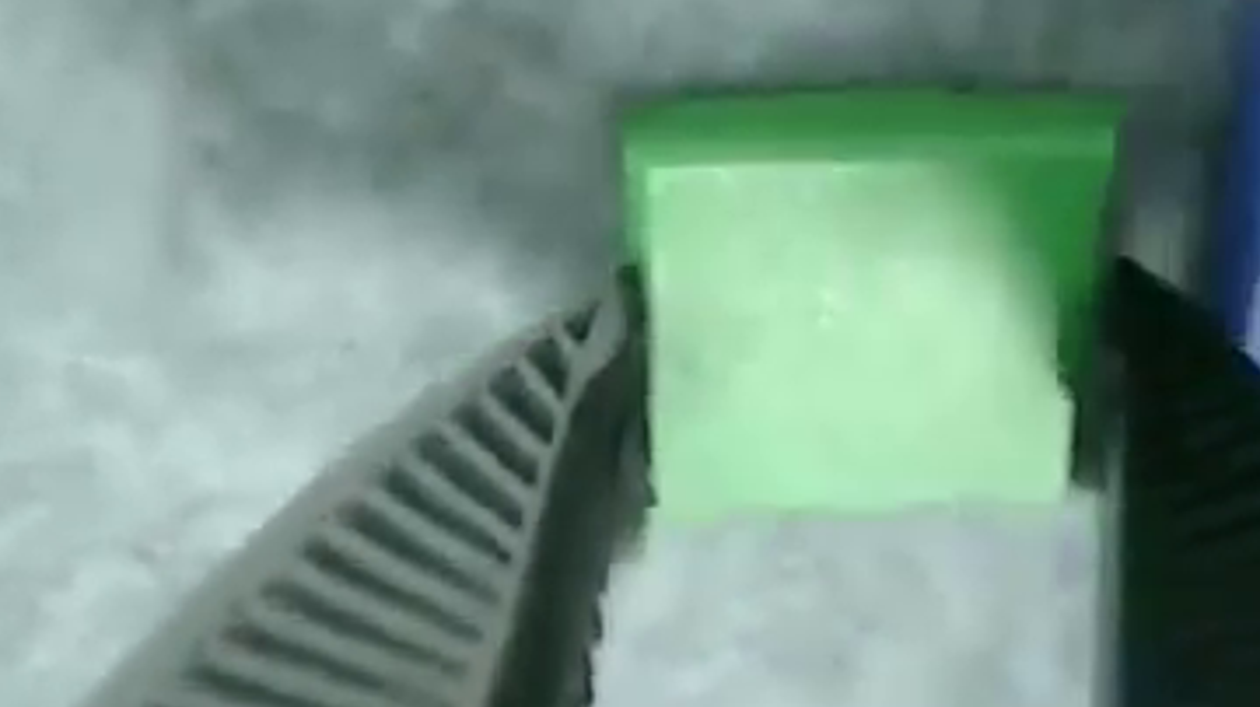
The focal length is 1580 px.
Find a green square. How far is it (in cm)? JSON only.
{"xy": [869, 264], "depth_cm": 11.4}
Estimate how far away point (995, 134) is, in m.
0.110
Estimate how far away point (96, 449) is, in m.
0.122
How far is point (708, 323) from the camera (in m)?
0.115
